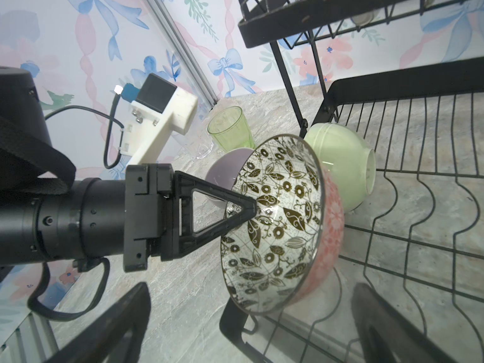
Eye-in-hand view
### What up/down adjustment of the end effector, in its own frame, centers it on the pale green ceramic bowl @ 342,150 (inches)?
up by 0.2

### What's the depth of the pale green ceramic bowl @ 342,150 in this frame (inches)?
9.0

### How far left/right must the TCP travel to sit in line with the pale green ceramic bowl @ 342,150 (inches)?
right by 3.9

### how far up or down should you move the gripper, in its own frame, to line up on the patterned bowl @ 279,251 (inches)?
down by 2.6

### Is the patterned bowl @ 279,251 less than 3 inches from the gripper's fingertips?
No.

